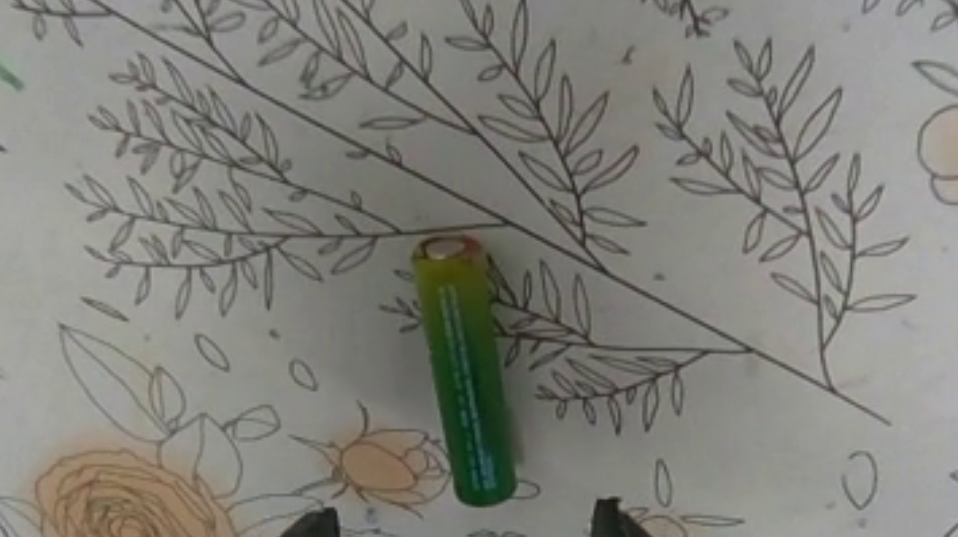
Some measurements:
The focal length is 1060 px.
Input: How much is the width of the green battery?
Output: 0.010 meters
Input: So how far away from us is the green battery in this picture?
Output: 0.150 meters
